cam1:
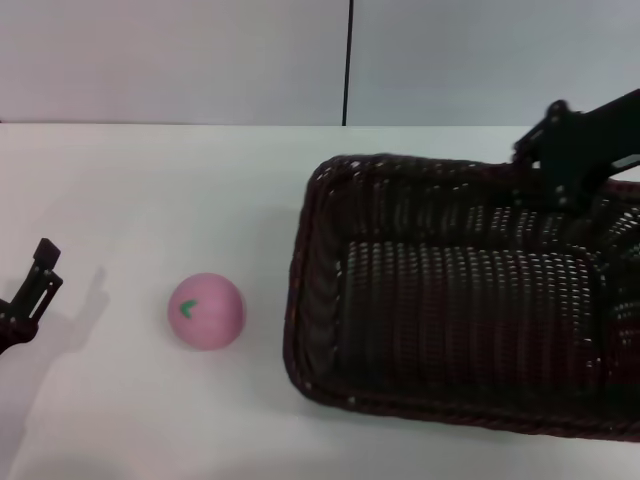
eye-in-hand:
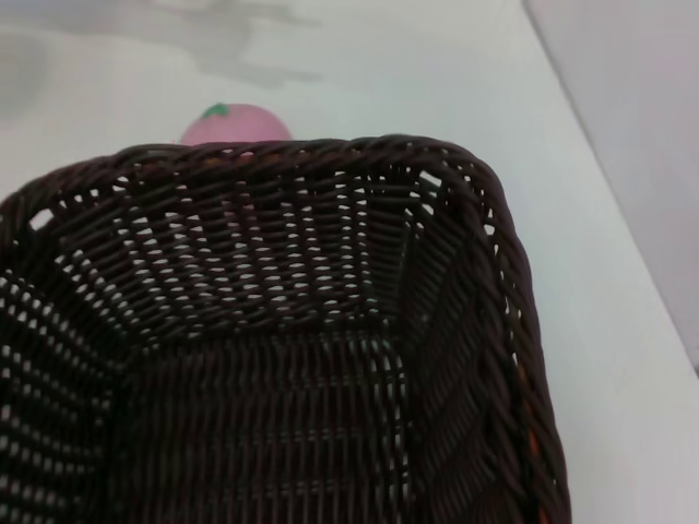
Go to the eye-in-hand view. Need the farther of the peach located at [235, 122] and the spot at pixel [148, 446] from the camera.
the peach located at [235, 122]
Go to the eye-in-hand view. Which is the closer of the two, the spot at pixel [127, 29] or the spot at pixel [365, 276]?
the spot at pixel [365, 276]
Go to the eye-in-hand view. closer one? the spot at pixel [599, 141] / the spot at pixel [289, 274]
the spot at pixel [289, 274]
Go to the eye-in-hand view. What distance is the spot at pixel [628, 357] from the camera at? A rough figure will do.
393 millimetres
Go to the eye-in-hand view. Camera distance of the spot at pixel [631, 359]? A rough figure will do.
394 millimetres
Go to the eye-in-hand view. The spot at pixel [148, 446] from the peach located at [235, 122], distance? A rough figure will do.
230 millimetres
